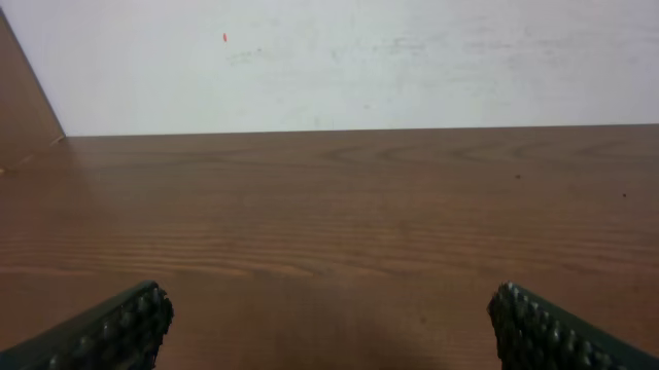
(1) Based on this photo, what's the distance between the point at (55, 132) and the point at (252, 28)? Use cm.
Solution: About 42.5 centimetres.
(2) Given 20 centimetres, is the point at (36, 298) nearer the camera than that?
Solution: No
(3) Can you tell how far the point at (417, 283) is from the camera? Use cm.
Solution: 30.5 centimetres or so.
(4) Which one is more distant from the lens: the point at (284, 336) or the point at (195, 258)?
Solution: The point at (195, 258) is the more distant one.
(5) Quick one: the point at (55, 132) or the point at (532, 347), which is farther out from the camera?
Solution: It's the point at (55, 132).
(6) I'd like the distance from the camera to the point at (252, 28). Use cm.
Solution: Estimated at 52.6 centimetres.
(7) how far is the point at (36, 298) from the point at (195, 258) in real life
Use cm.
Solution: It comes to 14.0 centimetres.
